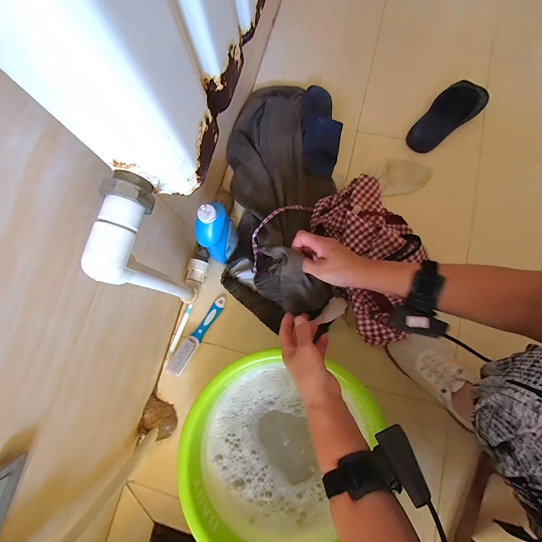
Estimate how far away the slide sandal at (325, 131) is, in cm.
67.1
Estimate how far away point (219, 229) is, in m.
0.540
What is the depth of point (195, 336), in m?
0.601
